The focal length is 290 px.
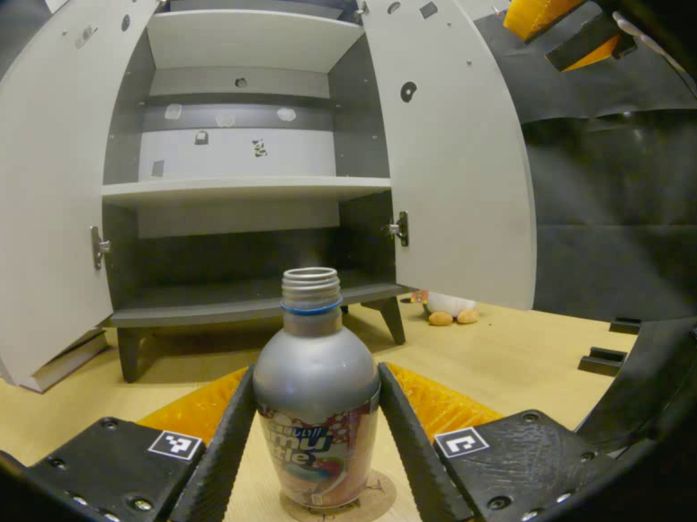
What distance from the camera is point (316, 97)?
0.642 m

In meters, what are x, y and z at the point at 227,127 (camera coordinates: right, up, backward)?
(-0.274, 0.350, -0.555)

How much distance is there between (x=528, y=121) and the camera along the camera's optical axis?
0.803m

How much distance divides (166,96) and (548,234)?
50.75 inches

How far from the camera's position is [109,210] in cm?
29.4

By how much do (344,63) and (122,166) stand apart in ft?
1.885

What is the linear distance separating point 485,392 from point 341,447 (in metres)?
0.303

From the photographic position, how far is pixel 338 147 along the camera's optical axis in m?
0.642

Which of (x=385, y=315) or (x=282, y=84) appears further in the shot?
(x=282, y=84)

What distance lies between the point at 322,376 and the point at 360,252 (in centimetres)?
48.6

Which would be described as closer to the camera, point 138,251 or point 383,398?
point 383,398

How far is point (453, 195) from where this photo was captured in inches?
13.45

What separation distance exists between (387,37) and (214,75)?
440mm

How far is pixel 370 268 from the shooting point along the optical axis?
55.5 cm

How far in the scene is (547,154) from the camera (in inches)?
31.62

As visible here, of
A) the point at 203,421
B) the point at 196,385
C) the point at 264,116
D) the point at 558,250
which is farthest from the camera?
the point at 558,250

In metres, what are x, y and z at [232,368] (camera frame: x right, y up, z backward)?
(-0.188, -0.210, -0.424)

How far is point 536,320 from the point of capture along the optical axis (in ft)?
1.716

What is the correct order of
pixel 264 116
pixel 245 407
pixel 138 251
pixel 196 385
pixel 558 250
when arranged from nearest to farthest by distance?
pixel 245 407
pixel 196 385
pixel 138 251
pixel 264 116
pixel 558 250

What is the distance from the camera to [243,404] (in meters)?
0.105

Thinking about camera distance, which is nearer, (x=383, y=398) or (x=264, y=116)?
(x=383, y=398)

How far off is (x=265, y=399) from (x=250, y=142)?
637mm

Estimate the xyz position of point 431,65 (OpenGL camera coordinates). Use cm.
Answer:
(13.0, 31.6, -31.2)
